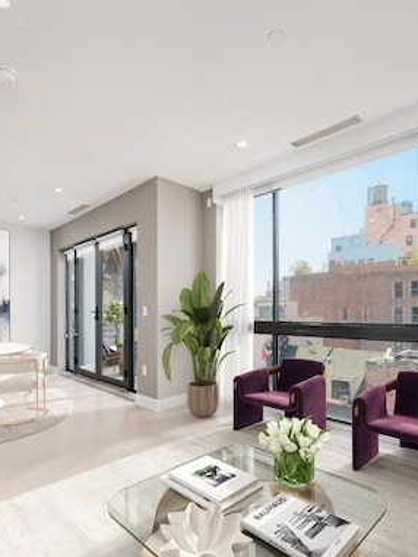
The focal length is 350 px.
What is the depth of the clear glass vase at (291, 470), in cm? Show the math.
Edges: (274, 469), (315, 469)
Real span ≈ 21.5 cm
Apparent span = 315 - 274 = 41 px
Depth = focal length * real span / apparent span = 350 * 21.5 / 41 = 183.5 cm
